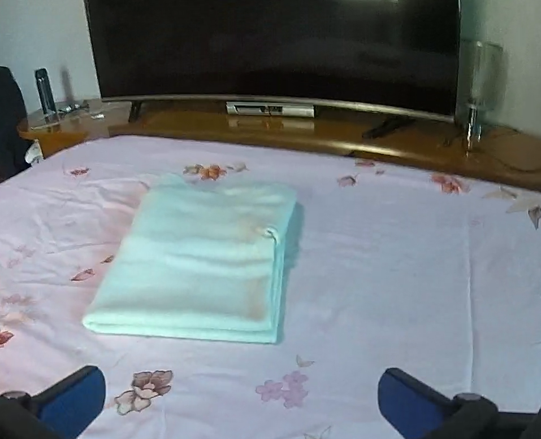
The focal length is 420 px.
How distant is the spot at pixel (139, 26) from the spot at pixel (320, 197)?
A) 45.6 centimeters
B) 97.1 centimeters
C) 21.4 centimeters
B
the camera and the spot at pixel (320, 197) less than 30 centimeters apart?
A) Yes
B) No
B
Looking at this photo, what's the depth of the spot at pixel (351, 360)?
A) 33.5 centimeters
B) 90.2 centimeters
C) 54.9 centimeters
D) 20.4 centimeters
A
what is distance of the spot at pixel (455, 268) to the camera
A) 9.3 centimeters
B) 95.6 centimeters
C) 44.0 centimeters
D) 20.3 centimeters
C
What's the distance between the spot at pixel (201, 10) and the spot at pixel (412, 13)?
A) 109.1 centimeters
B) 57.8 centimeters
B
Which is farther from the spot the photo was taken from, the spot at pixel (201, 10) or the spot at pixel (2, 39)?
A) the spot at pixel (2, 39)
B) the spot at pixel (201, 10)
A
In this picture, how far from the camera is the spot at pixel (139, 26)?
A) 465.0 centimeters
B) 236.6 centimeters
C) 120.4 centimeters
C
